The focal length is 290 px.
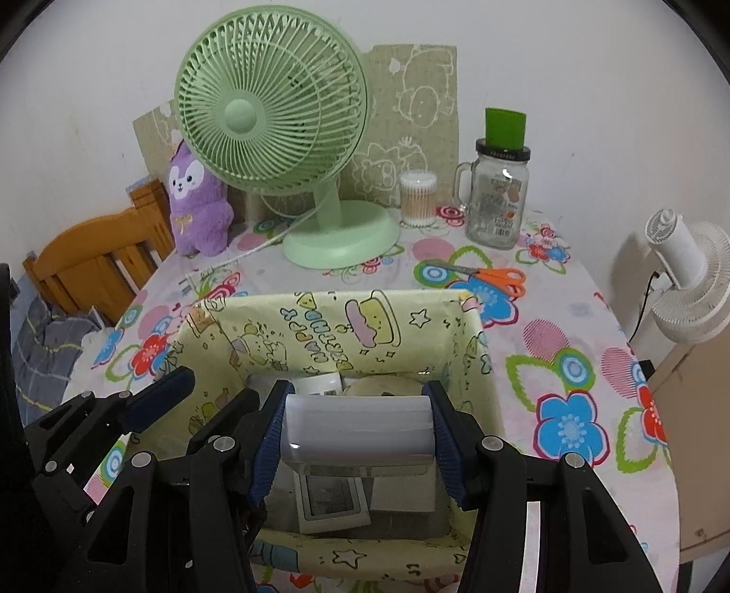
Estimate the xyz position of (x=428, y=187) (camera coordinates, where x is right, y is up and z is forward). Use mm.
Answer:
(90, 156, 392)

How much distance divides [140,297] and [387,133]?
49.3 centimetres

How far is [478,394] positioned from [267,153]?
0.860 feet

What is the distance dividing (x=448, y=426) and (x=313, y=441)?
1.85 inches

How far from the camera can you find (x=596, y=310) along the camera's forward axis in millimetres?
272

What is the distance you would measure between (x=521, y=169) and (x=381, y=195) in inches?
10.04

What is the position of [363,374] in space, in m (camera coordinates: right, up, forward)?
(-0.001, -0.061, 0.224)

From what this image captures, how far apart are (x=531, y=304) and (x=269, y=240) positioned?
1.233ft

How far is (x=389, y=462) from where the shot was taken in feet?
0.300

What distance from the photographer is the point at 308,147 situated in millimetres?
241

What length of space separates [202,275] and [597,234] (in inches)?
30.67

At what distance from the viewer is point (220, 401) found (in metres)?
0.200

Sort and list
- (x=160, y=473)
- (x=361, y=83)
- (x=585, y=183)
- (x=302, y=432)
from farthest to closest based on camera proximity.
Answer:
(x=585, y=183)
(x=361, y=83)
(x=302, y=432)
(x=160, y=473)

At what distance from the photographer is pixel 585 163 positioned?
39.2 centimetres

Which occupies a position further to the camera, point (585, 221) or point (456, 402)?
point (585, 221)

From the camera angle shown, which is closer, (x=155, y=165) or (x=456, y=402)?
(x=456, y=402)

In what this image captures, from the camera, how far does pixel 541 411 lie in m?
0.199

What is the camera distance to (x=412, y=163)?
449mm

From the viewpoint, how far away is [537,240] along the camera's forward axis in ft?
1.268

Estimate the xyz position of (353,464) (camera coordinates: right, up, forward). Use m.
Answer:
(-0.004, -0.060, 0.093)

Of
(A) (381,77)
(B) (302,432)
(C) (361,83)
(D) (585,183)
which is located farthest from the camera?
(D) (585,183)

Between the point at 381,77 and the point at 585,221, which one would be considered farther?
the point at 585,221

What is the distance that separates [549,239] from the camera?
0.385m
